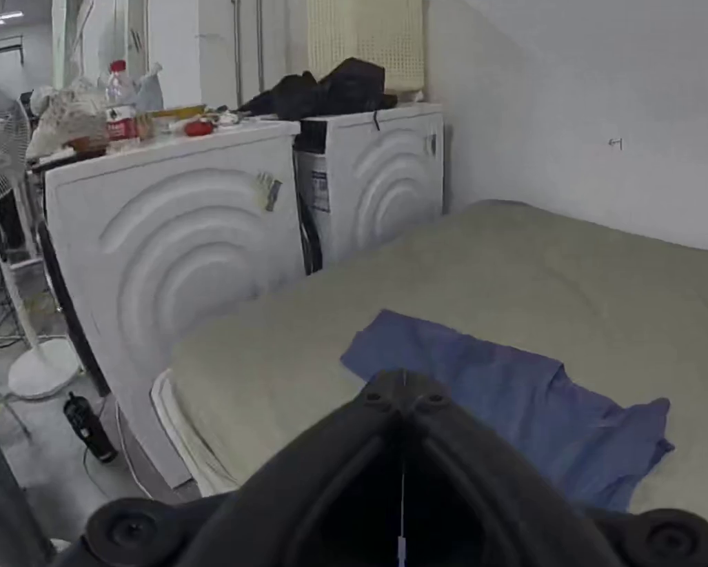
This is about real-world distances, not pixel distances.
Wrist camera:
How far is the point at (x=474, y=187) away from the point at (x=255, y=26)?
1.218 m
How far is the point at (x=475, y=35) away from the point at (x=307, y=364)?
1.240 m
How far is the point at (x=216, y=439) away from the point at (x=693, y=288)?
0.983 m
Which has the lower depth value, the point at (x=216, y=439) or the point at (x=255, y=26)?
the point at (x=216, y=439)
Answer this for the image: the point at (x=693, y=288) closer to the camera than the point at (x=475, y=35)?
yes
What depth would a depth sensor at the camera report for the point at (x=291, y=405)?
0.544 m
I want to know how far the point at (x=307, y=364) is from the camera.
0.622 m
